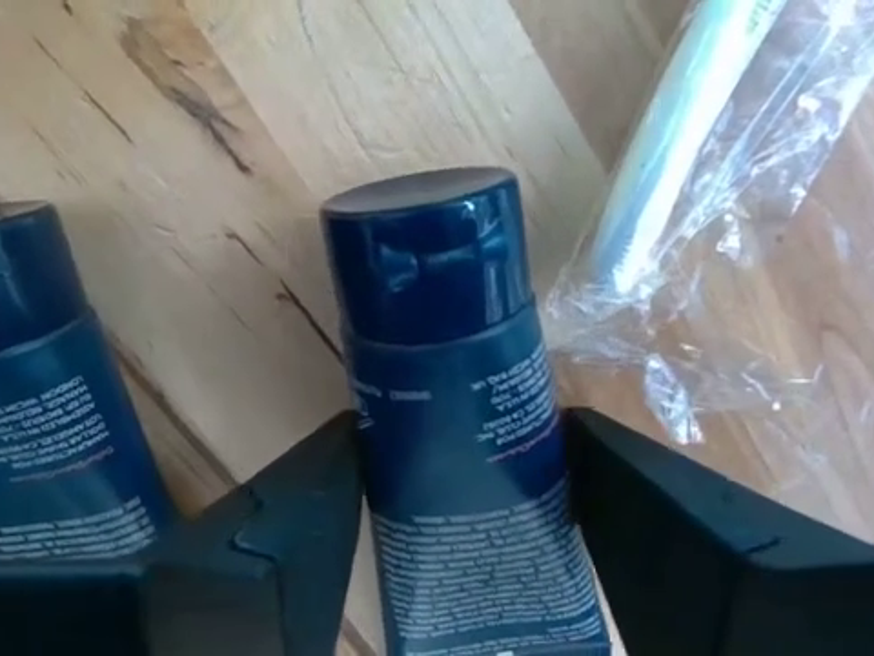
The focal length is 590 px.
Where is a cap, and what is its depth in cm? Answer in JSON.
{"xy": [425, 228], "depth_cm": 7.8}
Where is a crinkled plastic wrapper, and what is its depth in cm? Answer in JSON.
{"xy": [772, 283], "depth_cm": 10.2}
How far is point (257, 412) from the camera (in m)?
0.113
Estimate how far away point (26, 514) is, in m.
0.097
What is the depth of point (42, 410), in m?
0.090
